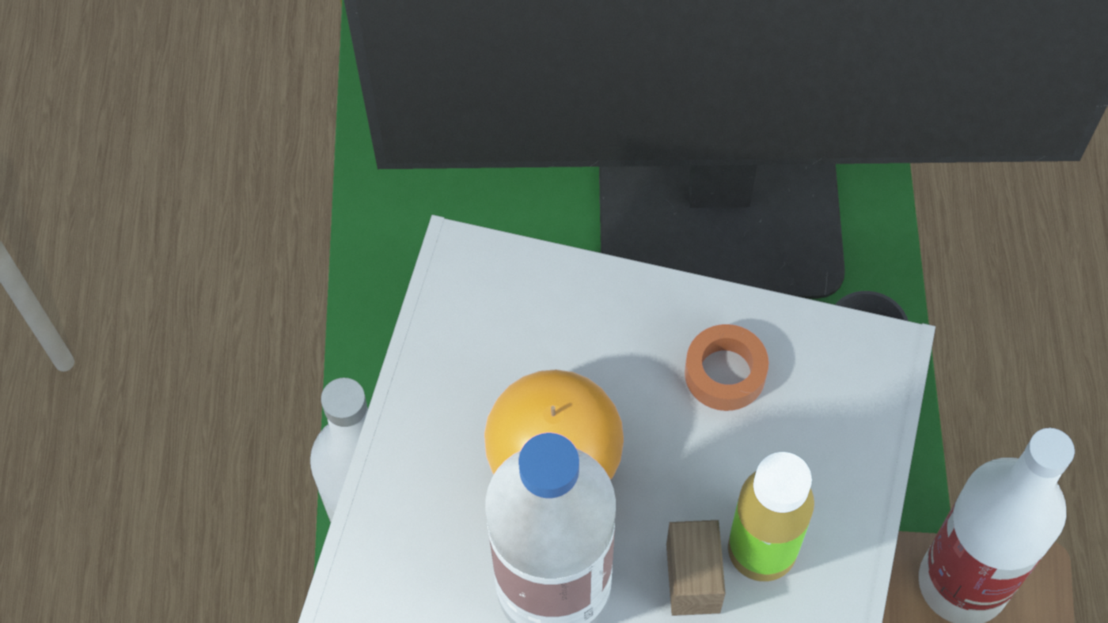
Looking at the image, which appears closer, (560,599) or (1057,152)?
(560,599)

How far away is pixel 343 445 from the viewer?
1267 millimetres

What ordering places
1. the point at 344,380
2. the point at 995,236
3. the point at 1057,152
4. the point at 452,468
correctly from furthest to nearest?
the point at 995,236 > the point at 1057,152 > the point at 344,380 > the point at 452,468

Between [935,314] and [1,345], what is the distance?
4.457 ft

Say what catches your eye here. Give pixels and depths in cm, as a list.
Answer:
- bottle (772, 518): 97.0 cm

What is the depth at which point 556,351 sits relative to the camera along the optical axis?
1.123 metres

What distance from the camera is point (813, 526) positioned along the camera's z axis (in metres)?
1.071

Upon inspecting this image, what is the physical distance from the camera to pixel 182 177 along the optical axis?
2.686m

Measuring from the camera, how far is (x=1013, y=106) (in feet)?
4.758

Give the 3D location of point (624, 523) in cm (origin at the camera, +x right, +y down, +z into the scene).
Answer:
(4.3, 12.9, 107.3)

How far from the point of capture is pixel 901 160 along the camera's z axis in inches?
60.14

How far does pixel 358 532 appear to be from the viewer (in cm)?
107.2

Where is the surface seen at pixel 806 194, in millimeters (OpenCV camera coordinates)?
(232, -108, 1626)

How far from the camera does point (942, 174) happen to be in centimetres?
267.4

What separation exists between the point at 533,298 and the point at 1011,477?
1.236ft

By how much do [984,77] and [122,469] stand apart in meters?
1.488

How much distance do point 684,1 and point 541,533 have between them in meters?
0.553
